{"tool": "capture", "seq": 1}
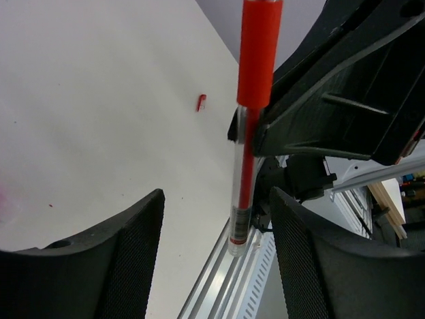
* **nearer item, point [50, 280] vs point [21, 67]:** point [50, 280]
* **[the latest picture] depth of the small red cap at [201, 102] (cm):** 52.2
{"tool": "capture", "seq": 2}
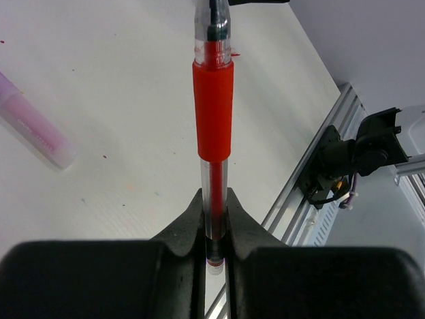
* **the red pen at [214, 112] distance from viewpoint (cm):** 7.0
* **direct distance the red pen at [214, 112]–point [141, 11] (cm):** 34.8
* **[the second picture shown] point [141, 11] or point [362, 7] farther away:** point [362, 7]
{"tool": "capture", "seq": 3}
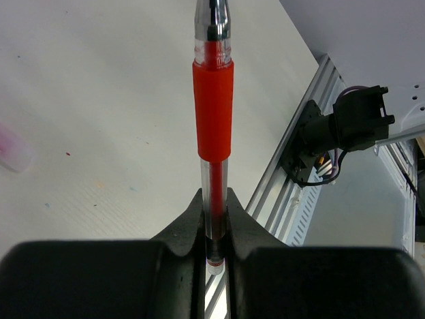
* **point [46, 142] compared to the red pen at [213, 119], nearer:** red pen at [213, 119]
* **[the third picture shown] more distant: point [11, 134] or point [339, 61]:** point [339, 61]
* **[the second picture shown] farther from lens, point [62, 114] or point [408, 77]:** point [408, 77]
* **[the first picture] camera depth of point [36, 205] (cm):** 27.3
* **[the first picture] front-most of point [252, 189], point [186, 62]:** point [252, 189]
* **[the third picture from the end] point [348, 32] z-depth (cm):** 10.7
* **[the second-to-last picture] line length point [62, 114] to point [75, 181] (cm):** 6.8
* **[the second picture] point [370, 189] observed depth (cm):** 62.7
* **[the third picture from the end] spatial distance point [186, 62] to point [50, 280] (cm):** 53.4
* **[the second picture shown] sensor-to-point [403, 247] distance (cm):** 66.0
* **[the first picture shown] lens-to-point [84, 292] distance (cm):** 6.3
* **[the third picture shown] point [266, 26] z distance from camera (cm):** 52.6
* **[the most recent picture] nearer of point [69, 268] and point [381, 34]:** point [69, 268]
